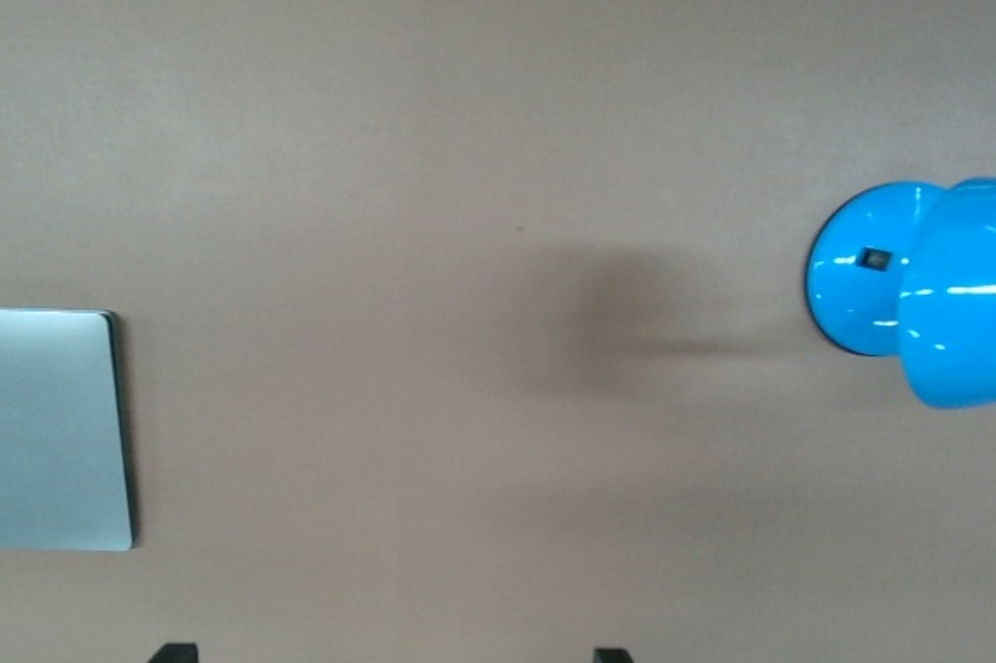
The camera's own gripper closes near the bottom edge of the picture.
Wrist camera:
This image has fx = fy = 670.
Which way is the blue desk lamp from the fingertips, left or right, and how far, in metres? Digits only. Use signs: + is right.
0.242
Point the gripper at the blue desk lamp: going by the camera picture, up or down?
up
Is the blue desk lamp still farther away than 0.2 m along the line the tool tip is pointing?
nope
